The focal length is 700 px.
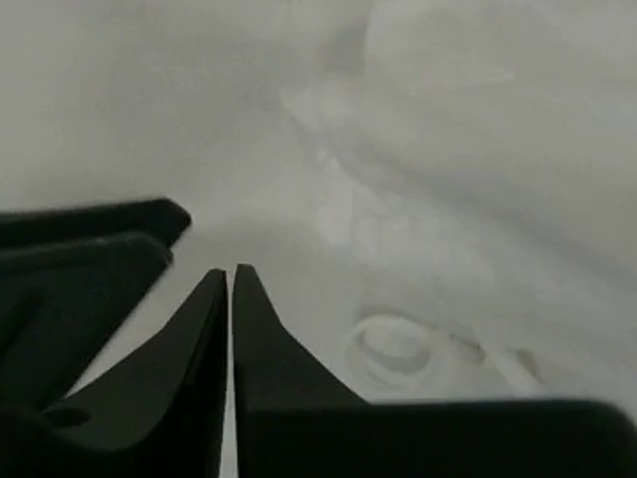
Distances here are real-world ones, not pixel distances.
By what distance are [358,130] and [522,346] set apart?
0.106m

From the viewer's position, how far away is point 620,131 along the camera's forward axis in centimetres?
22.9

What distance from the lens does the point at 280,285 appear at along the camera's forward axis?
0.332 metres

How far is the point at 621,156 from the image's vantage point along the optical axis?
0.754ft

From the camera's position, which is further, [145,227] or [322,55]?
[322,55]

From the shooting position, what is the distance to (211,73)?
0.341 metres

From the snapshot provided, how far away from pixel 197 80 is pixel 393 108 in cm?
11.8

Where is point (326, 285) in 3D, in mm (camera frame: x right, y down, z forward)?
(3, 20, 314)

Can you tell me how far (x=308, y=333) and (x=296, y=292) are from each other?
19 mm

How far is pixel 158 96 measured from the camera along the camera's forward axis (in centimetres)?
37.0

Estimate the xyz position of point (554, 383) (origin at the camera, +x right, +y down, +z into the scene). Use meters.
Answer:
(0.082, 0.050, 0.255)

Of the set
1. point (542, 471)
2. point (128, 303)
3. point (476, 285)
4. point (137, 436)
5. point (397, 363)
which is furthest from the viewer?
point (397, 363)

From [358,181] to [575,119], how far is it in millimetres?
92

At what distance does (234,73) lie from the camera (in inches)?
13.06

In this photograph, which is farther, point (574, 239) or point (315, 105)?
point (315, 105)

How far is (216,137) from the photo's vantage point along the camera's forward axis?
34.6 centimetres

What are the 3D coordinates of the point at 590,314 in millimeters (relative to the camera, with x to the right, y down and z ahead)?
(90, 25, 244)

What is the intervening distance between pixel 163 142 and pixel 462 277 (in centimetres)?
18.3

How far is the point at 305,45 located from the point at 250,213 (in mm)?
85

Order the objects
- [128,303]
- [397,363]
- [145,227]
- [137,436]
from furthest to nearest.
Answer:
[397,363] > [145,227] > [128,303] > [137,436]

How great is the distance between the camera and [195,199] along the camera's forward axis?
362mm

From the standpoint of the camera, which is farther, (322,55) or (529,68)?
(322,55)

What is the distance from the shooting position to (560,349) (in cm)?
25.2
